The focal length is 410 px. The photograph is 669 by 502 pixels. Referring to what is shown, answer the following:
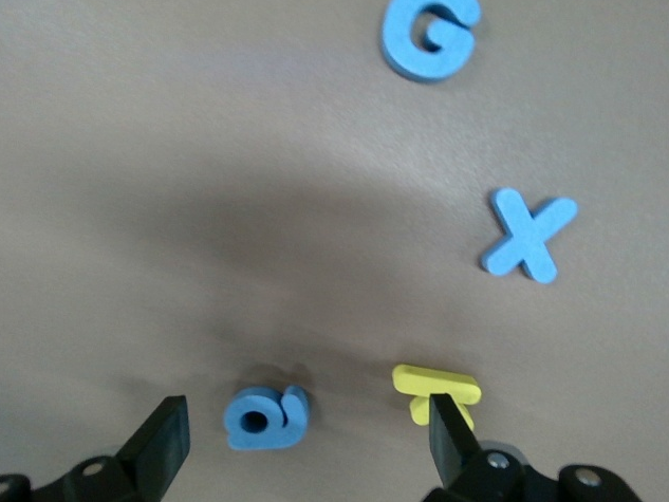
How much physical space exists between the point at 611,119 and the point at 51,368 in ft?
0.782

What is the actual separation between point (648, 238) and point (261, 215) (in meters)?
0.145

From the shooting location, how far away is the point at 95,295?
6.41 inches

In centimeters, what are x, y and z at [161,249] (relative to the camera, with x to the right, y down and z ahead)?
(-6.7, 0.0, 15.9)

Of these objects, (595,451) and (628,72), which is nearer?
(628,72)

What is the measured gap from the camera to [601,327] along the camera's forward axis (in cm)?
15.6

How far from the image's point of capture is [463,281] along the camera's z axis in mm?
156

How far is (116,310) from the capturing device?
0.536 ft

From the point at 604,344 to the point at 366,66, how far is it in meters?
0.139

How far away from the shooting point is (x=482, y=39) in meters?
0.143

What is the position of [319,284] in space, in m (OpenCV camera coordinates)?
(-0.006, 0.013, 0.158)

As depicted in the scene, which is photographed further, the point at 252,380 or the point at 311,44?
the point at 252,380

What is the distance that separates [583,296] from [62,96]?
21.0 centimetres

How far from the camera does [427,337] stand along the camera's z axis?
16.0cm

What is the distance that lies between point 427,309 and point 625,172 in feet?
0.287

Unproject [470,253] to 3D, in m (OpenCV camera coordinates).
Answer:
(0.052, 0.001, 0.154)

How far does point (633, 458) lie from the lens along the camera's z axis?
164 millimetres

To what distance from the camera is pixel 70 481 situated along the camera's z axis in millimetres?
99

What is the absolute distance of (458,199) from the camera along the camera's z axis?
15.1 cm

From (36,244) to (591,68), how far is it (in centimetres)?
21.8
